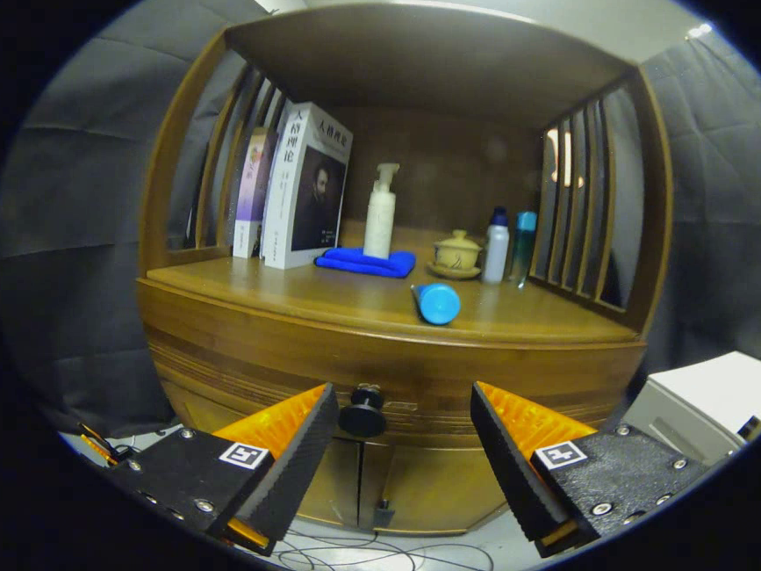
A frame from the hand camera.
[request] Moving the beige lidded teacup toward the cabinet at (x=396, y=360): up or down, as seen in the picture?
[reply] Down
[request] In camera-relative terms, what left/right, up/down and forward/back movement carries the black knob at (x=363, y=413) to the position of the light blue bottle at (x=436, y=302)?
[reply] 5.2 cm right, 7.8 cm up and 5.9 cm forward
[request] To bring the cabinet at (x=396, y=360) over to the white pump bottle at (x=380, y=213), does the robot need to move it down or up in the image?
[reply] Up
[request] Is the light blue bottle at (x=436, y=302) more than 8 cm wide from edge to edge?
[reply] No
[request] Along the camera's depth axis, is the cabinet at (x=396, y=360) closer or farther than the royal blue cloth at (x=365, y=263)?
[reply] Closer
